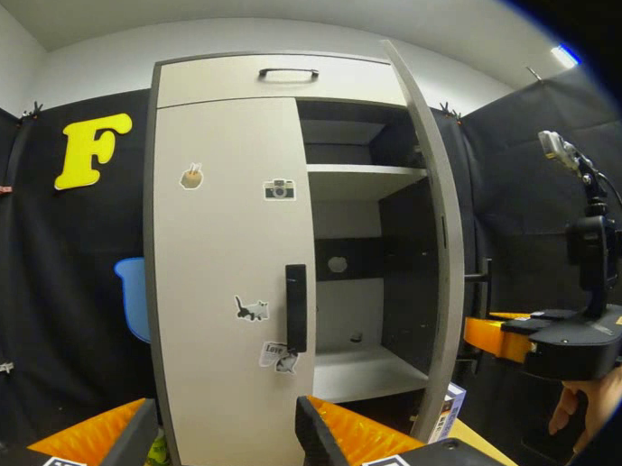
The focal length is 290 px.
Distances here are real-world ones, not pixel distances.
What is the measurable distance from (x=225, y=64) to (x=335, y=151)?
0.414m

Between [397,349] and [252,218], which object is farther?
[397,349]

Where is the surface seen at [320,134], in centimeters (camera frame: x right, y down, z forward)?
(3.8, -28.9, 72.1)

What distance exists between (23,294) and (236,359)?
0.853 m

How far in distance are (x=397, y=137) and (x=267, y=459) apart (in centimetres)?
81.5

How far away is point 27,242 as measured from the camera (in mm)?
620

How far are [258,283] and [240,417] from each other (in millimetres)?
281

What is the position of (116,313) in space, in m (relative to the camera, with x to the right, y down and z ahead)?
(-0.580, 0.272, 0.693)

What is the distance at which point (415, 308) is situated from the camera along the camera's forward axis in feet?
1.956

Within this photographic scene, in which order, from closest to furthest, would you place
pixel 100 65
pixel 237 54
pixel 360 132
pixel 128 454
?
pixel 128 454 < pixel 237 54 < pixel 360 132 < pixel 100 65

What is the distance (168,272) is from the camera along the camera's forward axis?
404 millimetres

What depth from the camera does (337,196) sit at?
0.728 meters

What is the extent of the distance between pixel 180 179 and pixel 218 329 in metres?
0.284

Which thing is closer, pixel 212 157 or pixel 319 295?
pixel 212 157

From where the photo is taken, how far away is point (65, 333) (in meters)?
0.624

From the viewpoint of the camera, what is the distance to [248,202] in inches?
17.43

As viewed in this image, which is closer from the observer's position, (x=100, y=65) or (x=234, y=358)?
(x=234, y=358)

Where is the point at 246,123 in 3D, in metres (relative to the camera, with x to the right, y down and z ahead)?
(-0.099, -0.218, 0.464)

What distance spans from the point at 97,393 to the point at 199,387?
646mm

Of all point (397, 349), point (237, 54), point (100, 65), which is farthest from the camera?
point (100, 65)

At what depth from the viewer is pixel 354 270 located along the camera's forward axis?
0.772m

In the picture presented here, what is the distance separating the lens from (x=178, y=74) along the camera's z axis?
46.3cm

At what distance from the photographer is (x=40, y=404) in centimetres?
50.9
